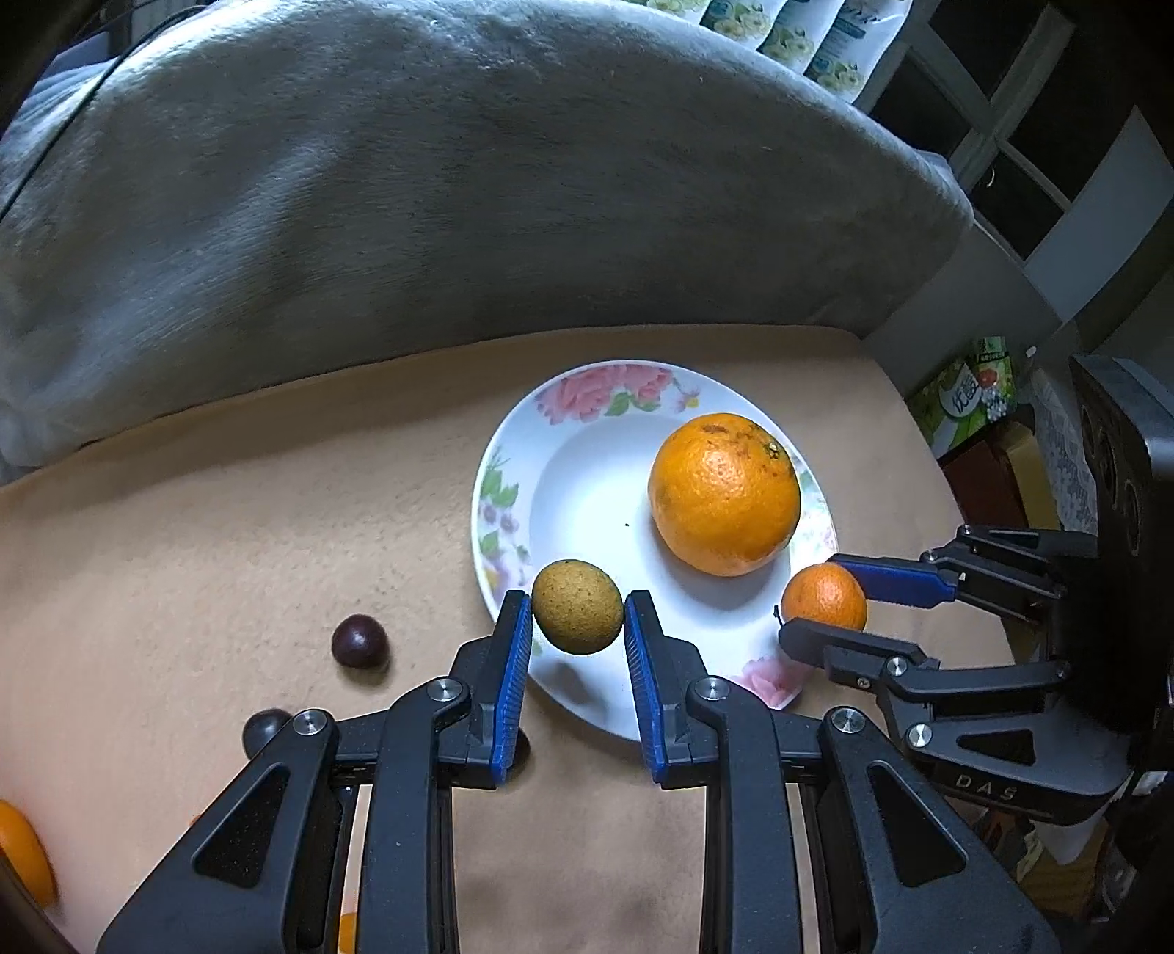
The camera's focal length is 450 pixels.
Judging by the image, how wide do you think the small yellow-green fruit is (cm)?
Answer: Approx. 2.3 cm
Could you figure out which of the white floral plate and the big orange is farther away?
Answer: The white floral plate
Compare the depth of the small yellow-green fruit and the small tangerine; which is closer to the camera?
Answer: The small yellow-green fruit
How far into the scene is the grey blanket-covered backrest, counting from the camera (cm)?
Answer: Approx. 12.5 cm
